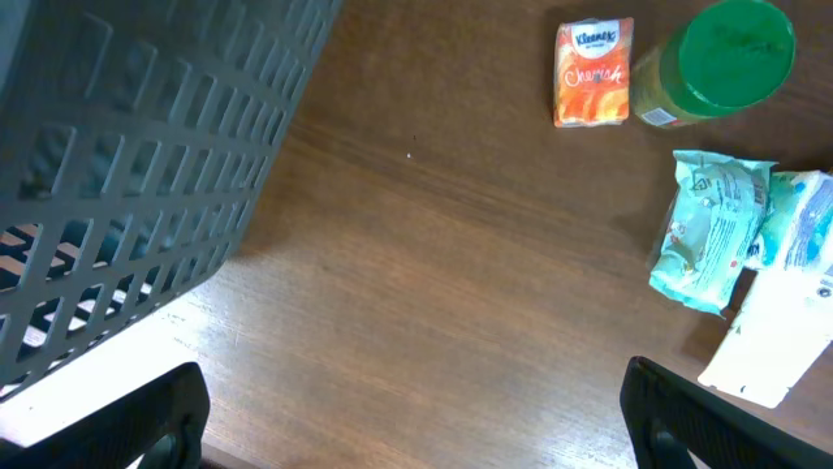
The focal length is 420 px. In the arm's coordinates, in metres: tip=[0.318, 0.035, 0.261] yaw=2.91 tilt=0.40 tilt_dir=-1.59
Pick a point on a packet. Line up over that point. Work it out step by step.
Packet: at (594, 41)
Where the gripper would land: (445, 255)
Error right in the image: about 0.111 m
Error up in the image: about 0.167 m
Image right, in the arm's axes = (cos(yaw), sin(yaw)) = (cos(2.91), sin(2.91)) = (-0.973, 0.230)
Image up, in the arm's axes = (-sin(yaw), cos(yaw)) = (-0.230, -0.973)
Move = error right * image right + error up * image up = 0.111 * (-0.973, 0.230) + 0.167 * (-0.230, -0.973) = (-0.146, -0.137) m
Target = tip + move = (0.318, 0.035) + (-0.146, -0.137) = (0.172, -0.102) m
Length of the move = sqrt((-0.146)^2 + (-0.137)^2) = 0.200 m
Lined up before moving (within 0.02 m)? 0.200 >= 0.02, so no
